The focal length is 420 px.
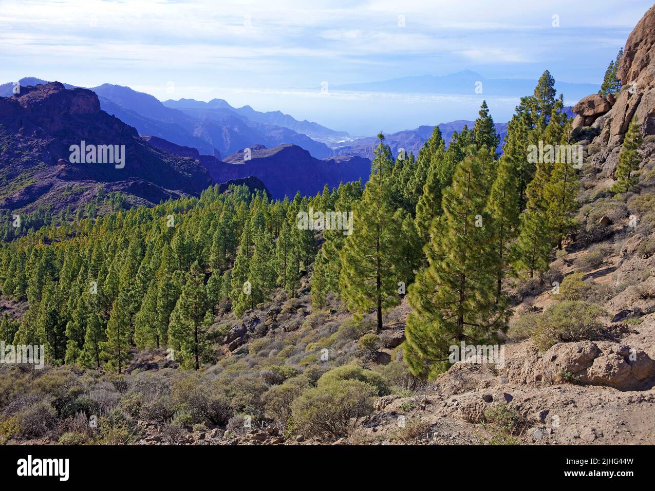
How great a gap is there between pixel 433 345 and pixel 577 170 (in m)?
33.3

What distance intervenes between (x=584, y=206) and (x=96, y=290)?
169 feet

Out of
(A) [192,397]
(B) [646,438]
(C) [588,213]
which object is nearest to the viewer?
(B) [646,438]

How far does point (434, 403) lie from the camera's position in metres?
8.90

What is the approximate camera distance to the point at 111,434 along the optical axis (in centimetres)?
813

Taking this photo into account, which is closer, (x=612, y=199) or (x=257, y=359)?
(x=257, y=359)

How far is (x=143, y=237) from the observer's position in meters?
73.0

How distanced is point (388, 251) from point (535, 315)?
942 cm

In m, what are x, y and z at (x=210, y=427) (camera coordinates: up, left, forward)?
(-4.37, 2.81, 9.97)

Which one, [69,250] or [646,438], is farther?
[69,250]

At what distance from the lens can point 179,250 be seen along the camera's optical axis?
183 feet

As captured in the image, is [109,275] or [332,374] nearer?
[332,374]

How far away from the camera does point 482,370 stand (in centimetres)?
1085

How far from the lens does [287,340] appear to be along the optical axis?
28439 millimetres

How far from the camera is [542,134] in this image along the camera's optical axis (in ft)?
122

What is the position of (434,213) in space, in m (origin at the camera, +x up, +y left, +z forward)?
(2.15, -7.32, 28.40)

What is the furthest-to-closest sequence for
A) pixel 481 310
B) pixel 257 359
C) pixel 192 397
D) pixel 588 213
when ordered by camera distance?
pixel 588 213
pixel 257 359
pixel 481 310
pixel 192 397

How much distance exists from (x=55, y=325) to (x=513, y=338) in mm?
45881

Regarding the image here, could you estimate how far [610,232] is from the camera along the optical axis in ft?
86.2

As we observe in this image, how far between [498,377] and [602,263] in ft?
54.8

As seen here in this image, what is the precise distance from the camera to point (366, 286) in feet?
76.2

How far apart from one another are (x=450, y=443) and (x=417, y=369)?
7.73 m

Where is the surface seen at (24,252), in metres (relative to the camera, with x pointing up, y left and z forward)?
(-1.31, 57.65, 78.87)
